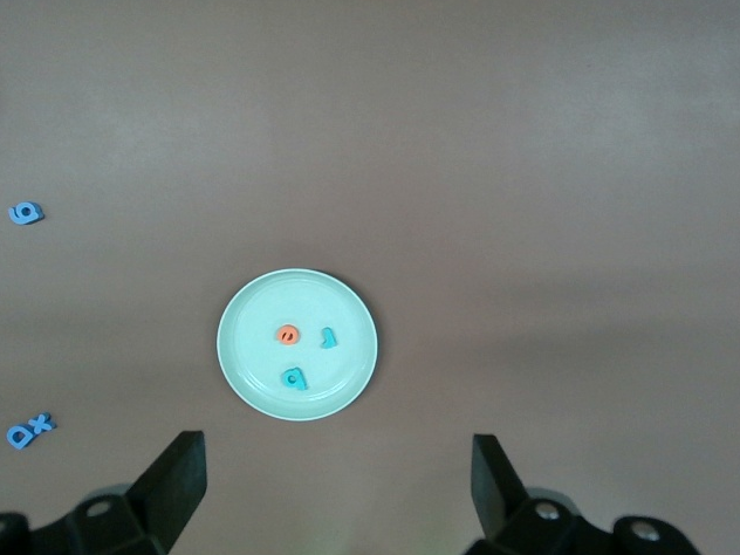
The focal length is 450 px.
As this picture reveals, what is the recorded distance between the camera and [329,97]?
0.531 m

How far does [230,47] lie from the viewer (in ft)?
1.706

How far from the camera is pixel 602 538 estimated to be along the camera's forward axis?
0.101 m

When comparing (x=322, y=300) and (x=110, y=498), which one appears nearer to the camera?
(x=110, y=498)

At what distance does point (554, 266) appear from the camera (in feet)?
1.872

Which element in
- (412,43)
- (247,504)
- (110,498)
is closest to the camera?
(110,498)

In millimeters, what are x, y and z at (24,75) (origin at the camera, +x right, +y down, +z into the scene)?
(-401, -234, 525)

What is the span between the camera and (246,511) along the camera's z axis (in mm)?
636

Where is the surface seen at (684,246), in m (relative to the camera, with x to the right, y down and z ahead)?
(0.398, -0.039, 0.566)

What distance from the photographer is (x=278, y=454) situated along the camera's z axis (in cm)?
62.0

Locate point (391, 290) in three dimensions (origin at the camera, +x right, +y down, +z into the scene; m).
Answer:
(0.027, 0.017, 0.576)

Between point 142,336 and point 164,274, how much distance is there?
0.090 metres

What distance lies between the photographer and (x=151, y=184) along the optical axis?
21.61 inches

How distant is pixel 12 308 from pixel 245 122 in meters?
0.385

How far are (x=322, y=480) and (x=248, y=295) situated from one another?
0.923 ft

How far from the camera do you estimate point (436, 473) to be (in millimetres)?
625

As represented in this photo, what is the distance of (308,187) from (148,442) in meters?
0.410

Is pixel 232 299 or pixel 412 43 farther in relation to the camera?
pixel 232 299

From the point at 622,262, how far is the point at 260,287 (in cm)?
45.6

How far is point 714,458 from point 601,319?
0.270 m

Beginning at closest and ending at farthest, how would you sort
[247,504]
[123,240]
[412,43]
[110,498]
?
[110,498] < [412,43] < [123,240] < [247,504]

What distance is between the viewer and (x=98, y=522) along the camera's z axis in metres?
0.100
